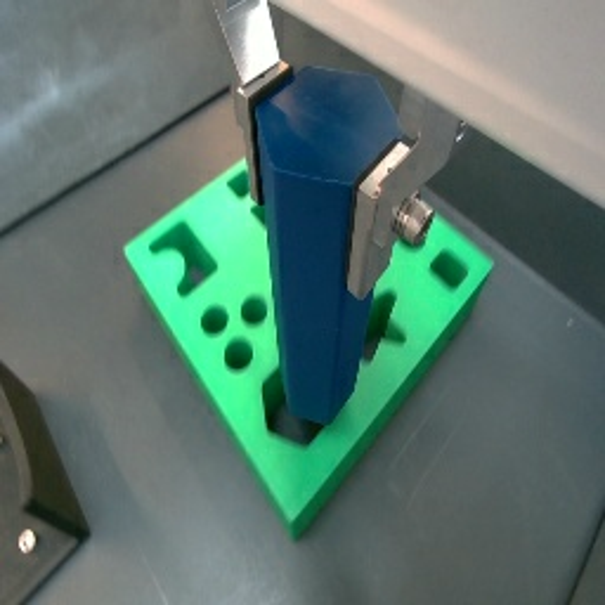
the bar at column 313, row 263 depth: 14 cm
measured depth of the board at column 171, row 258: 32 cm
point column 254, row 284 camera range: 31 cm
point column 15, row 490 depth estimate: 28 cm
